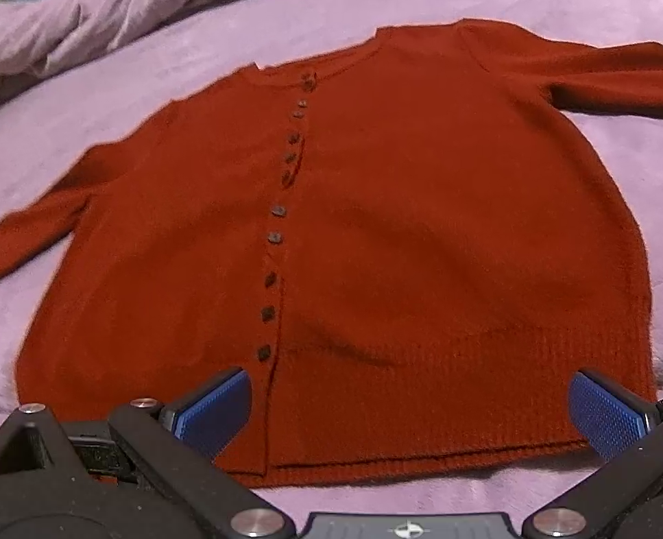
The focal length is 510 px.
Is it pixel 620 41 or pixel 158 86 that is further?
pixel 158 86

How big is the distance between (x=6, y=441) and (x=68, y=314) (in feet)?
1.142

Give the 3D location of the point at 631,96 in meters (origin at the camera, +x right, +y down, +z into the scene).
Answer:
(0.233, -0.138, 0.337)

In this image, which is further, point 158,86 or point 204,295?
point 158,86

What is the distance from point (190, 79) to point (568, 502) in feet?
2.330

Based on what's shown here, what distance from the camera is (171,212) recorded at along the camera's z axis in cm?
41.9

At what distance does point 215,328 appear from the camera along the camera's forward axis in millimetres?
318

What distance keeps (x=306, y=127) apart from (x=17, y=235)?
1.194 feet

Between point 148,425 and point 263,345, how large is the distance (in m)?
0.213

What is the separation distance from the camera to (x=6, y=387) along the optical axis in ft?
1.166

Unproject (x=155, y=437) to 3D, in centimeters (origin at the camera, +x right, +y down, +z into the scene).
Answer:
(-3.1, 2.8, 8.0)

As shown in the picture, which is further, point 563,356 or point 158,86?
point 158,86

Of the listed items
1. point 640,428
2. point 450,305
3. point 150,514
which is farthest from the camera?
point 450,305

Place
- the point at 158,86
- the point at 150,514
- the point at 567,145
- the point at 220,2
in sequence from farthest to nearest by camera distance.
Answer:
the point at 220,2 → the point at 158,86 → the point at 567,145 → the point at 150,514

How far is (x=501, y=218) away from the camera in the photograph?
1.005ft

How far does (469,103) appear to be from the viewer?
40.3 cm

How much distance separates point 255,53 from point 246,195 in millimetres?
342

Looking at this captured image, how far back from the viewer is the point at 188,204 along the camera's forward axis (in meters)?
0.418

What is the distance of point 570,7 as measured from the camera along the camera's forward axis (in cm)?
48.7

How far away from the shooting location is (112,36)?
0.975 meters

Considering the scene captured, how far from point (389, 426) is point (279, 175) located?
236 mm

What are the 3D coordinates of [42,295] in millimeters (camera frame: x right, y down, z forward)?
(-273, 25, 423)

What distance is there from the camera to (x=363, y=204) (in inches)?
13.78
